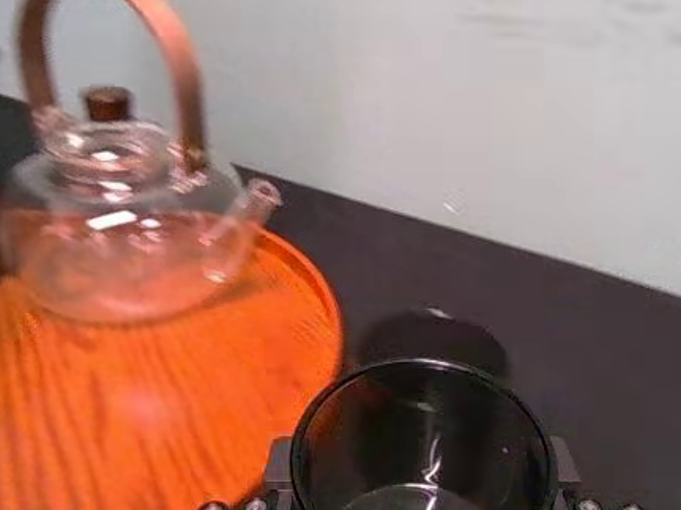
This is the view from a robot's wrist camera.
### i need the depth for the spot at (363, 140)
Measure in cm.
53 cm

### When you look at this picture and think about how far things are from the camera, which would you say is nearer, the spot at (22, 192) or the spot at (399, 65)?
The spot at (22, 192)

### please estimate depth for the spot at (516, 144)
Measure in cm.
45 cm

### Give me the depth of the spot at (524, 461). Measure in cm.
17 cm

